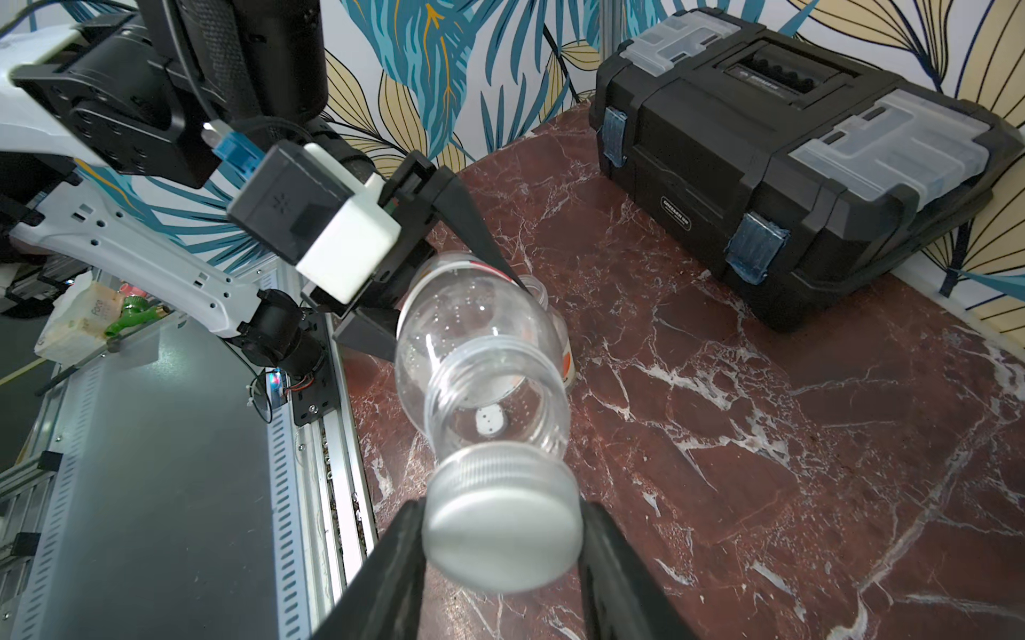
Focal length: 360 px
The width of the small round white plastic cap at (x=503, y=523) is 38 millimeters.
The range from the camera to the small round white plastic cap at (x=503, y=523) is 85 millimeters.
